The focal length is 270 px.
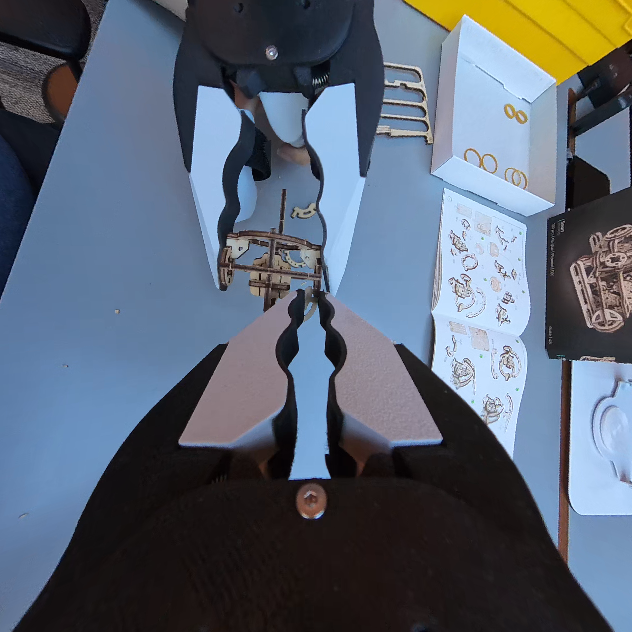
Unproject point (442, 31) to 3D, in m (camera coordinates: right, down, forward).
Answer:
(0.163, -0.366, 0.341)

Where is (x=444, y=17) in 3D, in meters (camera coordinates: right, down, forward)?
(0.160, -0.371, 0.329)

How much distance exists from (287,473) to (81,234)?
24.4 centimetres

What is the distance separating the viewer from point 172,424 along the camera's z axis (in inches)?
2.70

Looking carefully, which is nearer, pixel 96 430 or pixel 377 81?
pixel 377 81

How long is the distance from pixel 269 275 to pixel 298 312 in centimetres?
2.8

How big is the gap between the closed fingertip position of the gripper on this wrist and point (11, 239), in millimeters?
249

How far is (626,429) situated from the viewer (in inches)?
14.87

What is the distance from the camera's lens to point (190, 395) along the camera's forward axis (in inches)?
3.00

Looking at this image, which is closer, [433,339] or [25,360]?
[25,360]

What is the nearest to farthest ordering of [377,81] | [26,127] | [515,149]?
1. [377,81]
2. [26,127]
3. [515,149]

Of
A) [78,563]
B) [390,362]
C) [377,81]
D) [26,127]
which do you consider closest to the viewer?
[78,563]

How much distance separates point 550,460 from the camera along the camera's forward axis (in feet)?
1.10

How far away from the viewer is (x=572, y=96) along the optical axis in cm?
42.9

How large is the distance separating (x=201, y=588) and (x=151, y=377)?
0.627ft

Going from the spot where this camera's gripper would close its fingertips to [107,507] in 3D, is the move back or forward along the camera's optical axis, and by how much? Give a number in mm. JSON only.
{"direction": "back", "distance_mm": 100}

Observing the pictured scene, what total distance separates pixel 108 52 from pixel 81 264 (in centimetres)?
17.2

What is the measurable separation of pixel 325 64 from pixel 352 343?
0.13 m

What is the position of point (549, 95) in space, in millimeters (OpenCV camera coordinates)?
(322, -304, 366)

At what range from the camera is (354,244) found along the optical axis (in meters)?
0.27

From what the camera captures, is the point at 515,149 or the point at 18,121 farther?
the point at 515,149

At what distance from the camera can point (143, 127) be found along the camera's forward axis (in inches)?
8.39

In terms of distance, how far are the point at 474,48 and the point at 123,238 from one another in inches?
18.30

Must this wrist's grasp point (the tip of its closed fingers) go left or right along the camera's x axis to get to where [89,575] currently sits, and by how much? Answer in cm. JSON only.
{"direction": "left", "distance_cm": 3.6}

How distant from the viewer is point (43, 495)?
17.3 cm

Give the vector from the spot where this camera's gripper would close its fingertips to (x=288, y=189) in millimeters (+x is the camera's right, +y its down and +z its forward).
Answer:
(-25, -106, 97)

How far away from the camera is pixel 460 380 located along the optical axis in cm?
28.9
